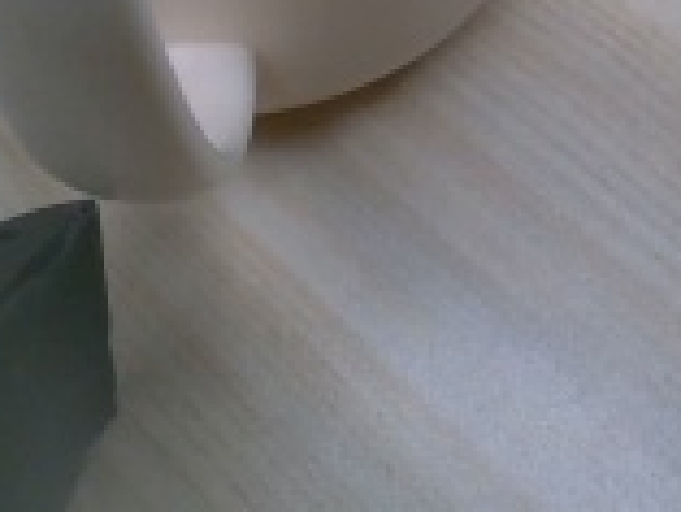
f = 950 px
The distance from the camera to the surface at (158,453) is 102 mm.
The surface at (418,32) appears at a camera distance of 111 mm.
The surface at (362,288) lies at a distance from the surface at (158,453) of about 28 mm.
